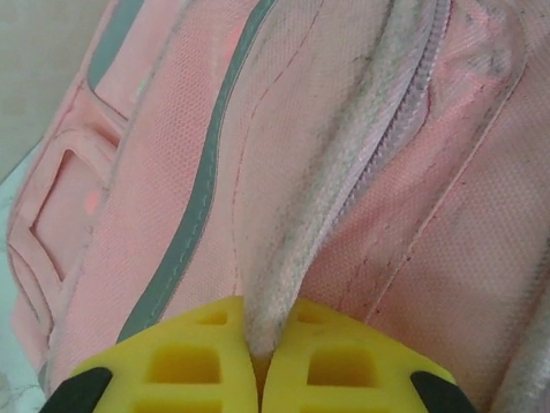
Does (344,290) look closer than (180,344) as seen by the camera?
No

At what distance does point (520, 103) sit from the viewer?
112mm

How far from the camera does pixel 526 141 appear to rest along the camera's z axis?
108mm

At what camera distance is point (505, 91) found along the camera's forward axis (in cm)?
11.5

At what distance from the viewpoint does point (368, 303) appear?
0.375 feet

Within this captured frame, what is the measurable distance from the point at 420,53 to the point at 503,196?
4.4cm

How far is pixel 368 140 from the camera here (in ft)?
0.265

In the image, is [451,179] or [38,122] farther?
[38,122]

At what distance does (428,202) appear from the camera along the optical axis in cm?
11.4

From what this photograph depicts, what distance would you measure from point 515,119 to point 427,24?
0.044m

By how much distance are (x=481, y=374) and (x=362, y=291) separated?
3.1 cm

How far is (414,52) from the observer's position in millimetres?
81

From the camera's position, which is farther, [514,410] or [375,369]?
[514,410]

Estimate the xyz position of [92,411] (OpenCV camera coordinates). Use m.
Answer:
(-0.023, 0.025, 0.056)

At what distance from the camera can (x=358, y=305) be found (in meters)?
0.114

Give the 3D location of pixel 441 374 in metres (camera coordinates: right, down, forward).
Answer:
(0.023, 0.024, 0.066)

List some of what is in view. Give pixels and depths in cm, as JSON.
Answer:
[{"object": "bag", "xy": [349, 136], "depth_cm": 8.0}]

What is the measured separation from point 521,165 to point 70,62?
43.4 cm
